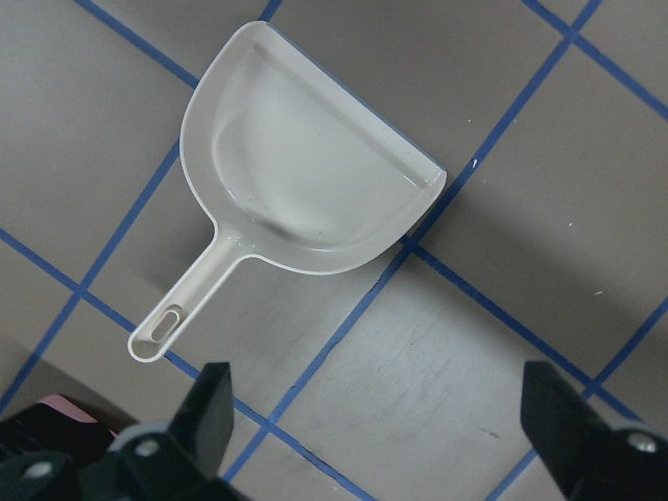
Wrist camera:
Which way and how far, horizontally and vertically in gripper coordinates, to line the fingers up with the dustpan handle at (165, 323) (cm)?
left 16.5 cm / down 7.3 cm
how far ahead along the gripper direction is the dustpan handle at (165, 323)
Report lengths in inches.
9.3 in
